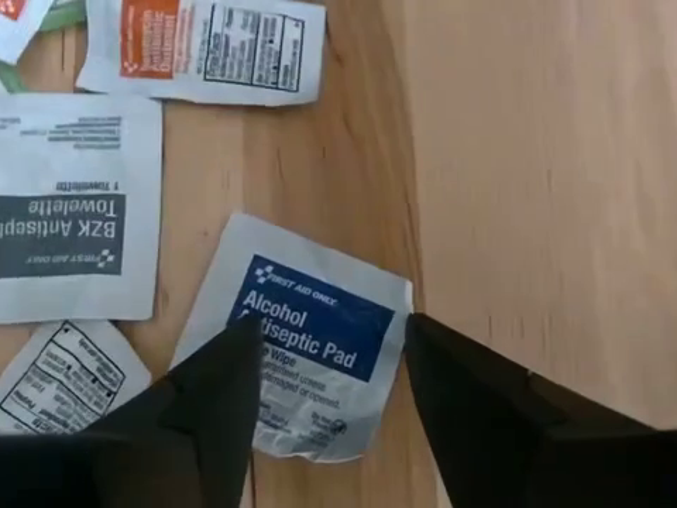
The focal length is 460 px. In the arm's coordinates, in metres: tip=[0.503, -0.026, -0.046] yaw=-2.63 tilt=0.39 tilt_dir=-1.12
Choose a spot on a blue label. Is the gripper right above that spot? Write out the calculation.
Blue label: at (323, 323)
Where the gripper would land: (337, 328)
Offset right in the image ≈ -0.004 m
Offset up in the image ≈ 0.001 m
Image right, in the arm's axes = (cos(yaw), sin(yaw)) = (cos(-2.63), sin(-2.63)) = (-0.872, -0.490)
Image up, in the arm's axes = (-sin(yaw), cos(yaw)) = (0.490, -0.872)
Move = offset right · image right + offset up · image up = -0.004 · (-0.872, -0.490) + 0.001 · (0.490, -0.872) = (0.004, 0.001) m
Target = tip + move = (0.503, -0.026) + (0.004, 0.001) = (0.507, -0.025) m
Length of the move = √(0.004² + 0.001²) = 0.004 m
Lined up (within 0.02 m)? 0.004 < 0.02, so yes
